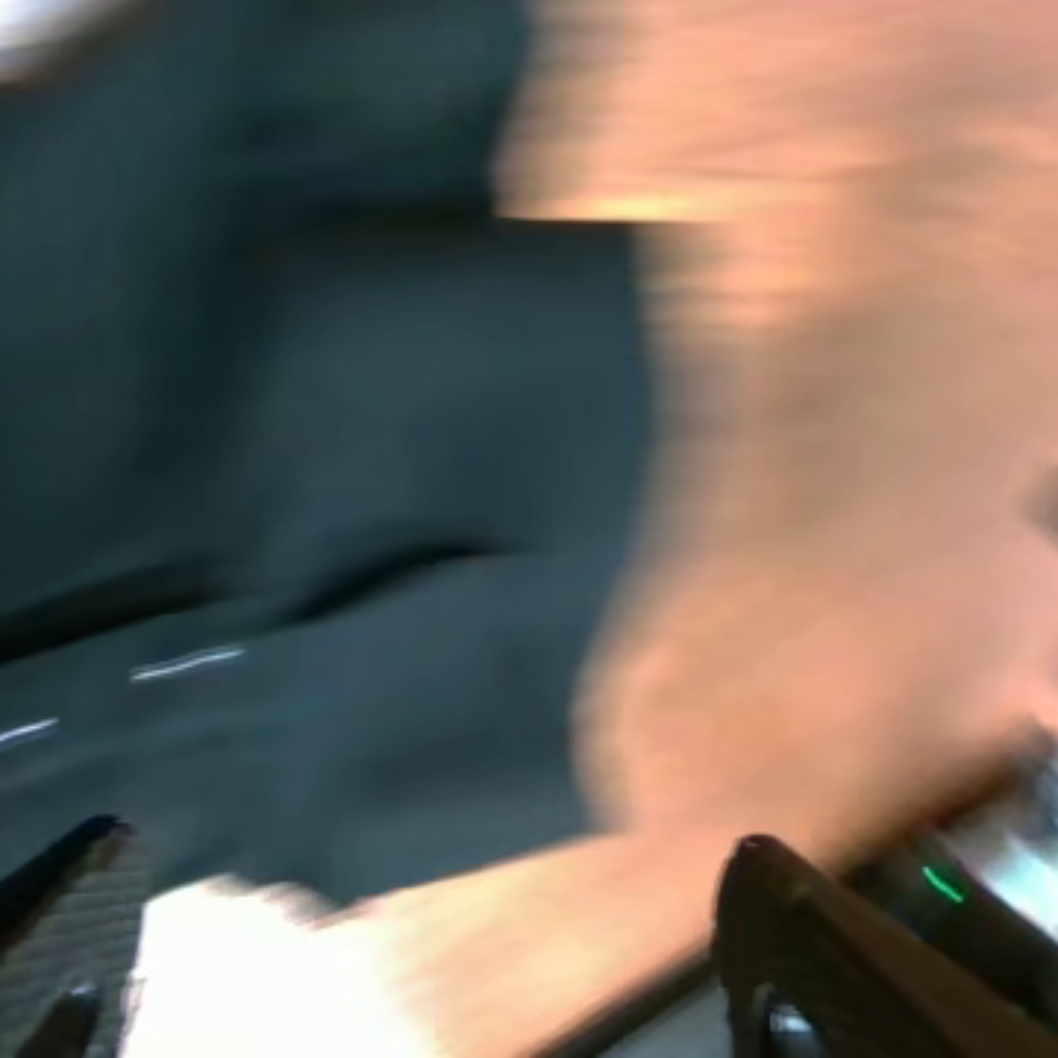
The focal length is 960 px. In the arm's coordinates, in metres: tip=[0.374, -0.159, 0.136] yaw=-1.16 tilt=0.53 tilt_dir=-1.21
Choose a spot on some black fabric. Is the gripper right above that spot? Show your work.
Black fabric: pixel (98, 380)
Going straight down, the gripper lands at: (98, 418)
Gap right in the picture: about 0.001 m
Gap up in the picture: about 0.008 m
Picture right, in the arm's axes = (cos(yaw), sin(yaw)) = (cos(-1.16), sin(-1.16)) = (0.399, -0.917)
Picture up, in the arm's axes = (-sin(yaw), cos(yaw)) = (0.917, 0.399)
Move = gap right * picture right + gap up * picture up = 0.001 * (0.399, -0.917) + 0.008 * (0.917, 0.399) = (0.008, 0.002) m
Target = tip + move = (0.374, -0.159) + (0.008, 0.002) = (0.382, -0.157) m
Distance to move = sqrt(0.008^2 + 0.002^2) = 0.008 m
Lined up (within 0.02 m)? 0.008 < 0.02, so yes
